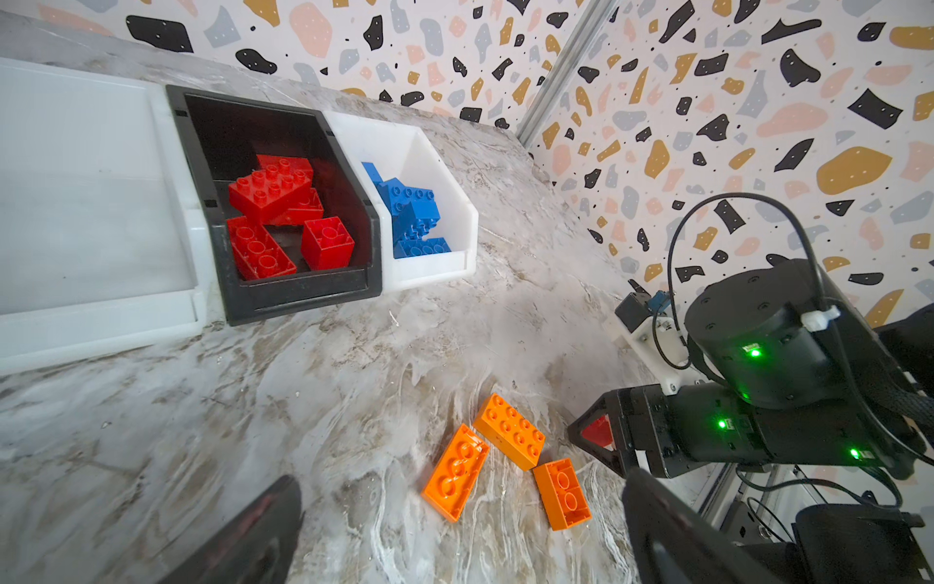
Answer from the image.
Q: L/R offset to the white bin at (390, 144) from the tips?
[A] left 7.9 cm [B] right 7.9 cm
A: [A] left 7.9 cm
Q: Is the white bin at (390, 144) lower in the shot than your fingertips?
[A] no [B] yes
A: [A] no
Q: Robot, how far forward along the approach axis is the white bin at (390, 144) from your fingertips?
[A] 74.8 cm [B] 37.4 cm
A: [B] 37.4 cm
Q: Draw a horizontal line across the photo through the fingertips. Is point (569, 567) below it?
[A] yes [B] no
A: [A] yes
